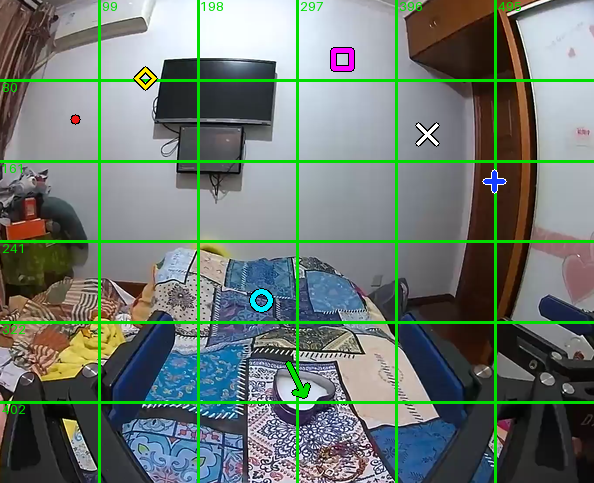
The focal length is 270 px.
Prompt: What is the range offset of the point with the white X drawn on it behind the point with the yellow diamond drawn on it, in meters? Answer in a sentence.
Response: The range offset of the point with the white X drawn on it beyond the point with the yellow diamond drawn on it is 0.49m.

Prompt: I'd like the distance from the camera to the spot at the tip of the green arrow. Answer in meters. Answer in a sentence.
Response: The depth of the spot at the tip of the green arrow is 0.37m.

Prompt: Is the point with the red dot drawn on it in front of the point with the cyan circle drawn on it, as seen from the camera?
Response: nope

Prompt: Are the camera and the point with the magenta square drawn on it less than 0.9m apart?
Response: nope

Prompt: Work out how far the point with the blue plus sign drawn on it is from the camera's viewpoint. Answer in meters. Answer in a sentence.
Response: The depth of the point with the blue plus sign drawn on it is 1.68m.

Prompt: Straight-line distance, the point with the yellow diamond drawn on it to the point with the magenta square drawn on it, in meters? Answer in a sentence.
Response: Measured in 3D, the distance from the point with the yellow diamond drawn on it to the point with the magenta square drawn on it is 1.36m.

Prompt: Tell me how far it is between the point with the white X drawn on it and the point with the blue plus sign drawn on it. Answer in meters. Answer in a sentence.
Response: As the crow flies, the point with the white X drawn on it to the point with the blue plus sign drawn on it is 0.66m.

